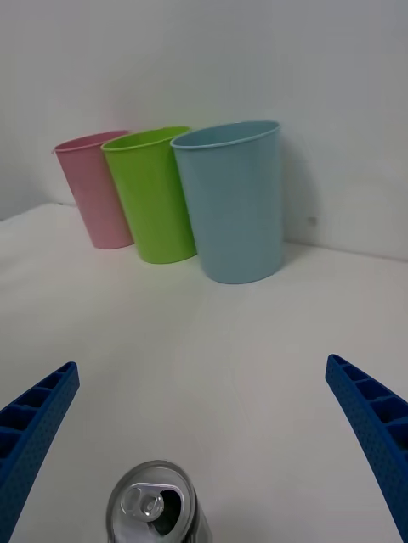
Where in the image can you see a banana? Not in view.
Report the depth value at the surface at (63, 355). Approx. 46.4 centimetres.
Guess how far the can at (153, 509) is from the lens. Approx. 18.7 centimetres.
